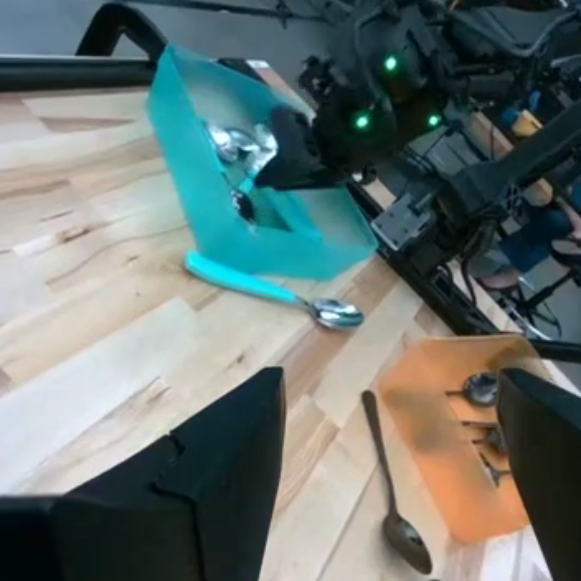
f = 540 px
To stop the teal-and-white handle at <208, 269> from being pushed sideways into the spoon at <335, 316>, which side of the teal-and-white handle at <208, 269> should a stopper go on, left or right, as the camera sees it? right
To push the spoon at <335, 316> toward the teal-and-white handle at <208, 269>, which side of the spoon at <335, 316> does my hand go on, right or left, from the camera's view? right
